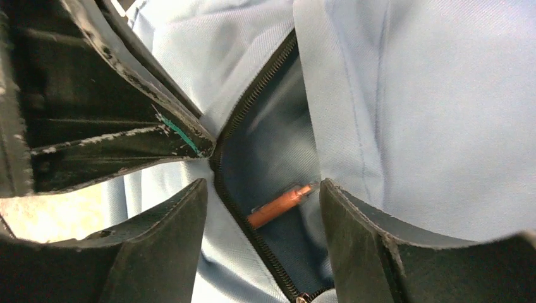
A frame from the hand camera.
depth of the dark zipper seen at column 289, row 44
No need to be exact. Write numbers in words.
Answer: Fourteen centimetres
Am I to the right of the dark zipper seen at column 289, row 44, meaning I should slide left? (yes/no)
Answer: No
